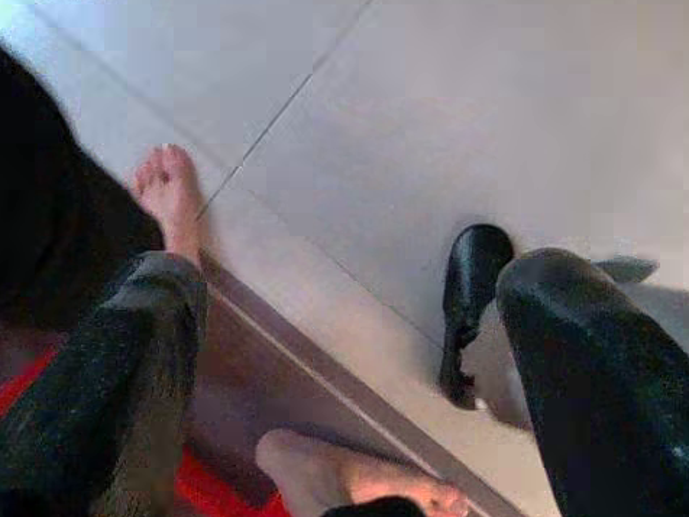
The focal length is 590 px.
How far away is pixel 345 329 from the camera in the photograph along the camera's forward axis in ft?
2.221

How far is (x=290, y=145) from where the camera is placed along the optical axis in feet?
2.138

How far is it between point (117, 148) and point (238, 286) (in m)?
0.212

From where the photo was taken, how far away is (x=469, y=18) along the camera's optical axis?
61.9 cm

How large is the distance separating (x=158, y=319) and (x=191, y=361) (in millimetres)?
20

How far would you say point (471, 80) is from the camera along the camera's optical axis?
625mm

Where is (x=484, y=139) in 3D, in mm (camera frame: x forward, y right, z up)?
(632, 148, 126)

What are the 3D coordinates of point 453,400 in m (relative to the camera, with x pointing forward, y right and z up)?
(0.659, 0.121, -0.158)

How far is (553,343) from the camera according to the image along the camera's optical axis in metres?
0.083

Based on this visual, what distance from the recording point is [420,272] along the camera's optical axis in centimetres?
66.2

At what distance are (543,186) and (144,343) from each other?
2.020 feet

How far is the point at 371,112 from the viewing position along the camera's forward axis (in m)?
0.639

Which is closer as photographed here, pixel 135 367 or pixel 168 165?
pixel 135 367

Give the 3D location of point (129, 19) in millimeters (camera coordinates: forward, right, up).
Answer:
(652, -243, 271)

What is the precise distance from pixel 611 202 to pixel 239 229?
0.402 metres

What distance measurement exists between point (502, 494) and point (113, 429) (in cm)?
70.5

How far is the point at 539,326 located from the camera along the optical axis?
88 mm

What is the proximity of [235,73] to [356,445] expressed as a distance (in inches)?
17.65

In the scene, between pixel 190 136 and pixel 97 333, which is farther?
pixel 190 136

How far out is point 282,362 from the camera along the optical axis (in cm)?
68.5

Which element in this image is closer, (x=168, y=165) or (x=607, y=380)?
(x=607, y=380)
